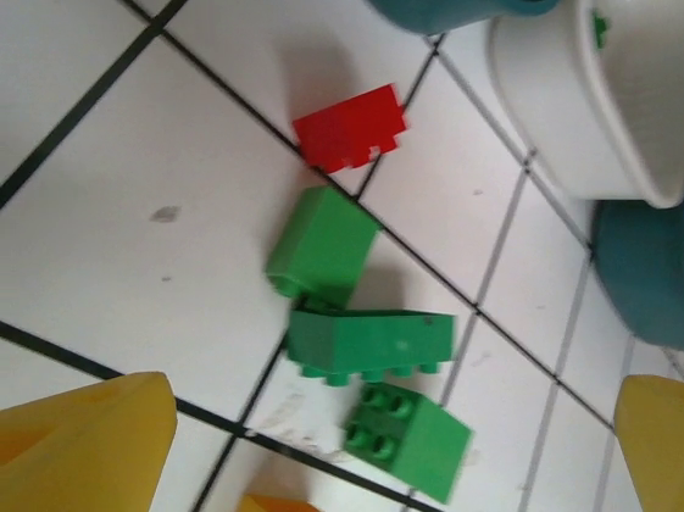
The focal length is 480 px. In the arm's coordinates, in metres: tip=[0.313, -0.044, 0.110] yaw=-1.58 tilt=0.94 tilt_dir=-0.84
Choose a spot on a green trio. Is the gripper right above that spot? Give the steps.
Green trio: pixel (368, 343)
Spot straight below the gripper: (192, 347)
Gap right in the image ≈ 0.050 m
Gap up in the image ≈ 0.000 m
Image right, in the arm's axes = (cos(yaw), sin(yaw)) = (cos(-1.58), sin(-1.58)) = (-0.009, -1.000)
Image up, in the arm's axes = (-sin(yaw), cos(yaw)) = (1.000, -0.009)
Move = gap right * image right + gap up * image up = 0.050 * (-0.009, -1.000) + 0.000 * (1.000, -0.009) = (0.000, -0.050) m
Target = tip + move = (0.313, -0.044) + (0.000, -0.050) = (0.313, -0.094) m
Distance to move = sqrt(0.000^2 + (-0.050)^2) = 0.050 m
Lined up (within 0.02 m)? 0.050 >= 0.02, so no
